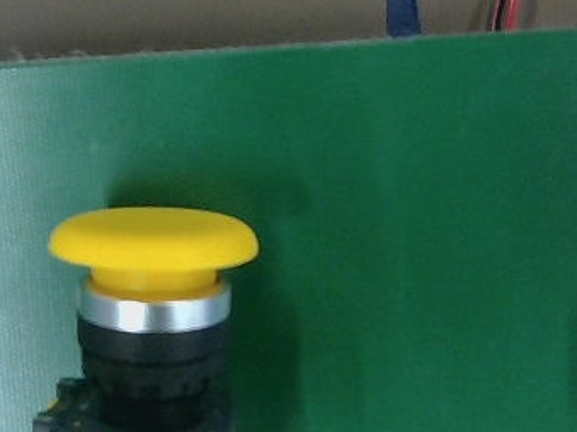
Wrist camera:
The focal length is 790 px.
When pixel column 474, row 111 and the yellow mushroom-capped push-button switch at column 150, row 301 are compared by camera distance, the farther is pixel column 474, row 111.
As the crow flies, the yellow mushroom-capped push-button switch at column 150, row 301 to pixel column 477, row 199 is 3 inches.
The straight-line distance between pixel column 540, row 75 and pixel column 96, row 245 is 4 inches.
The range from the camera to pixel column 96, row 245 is 6 inches.
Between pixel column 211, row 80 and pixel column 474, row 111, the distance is 2 inches.
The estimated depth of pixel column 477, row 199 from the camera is 7 inches.
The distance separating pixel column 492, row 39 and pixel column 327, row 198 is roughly 2 inches.
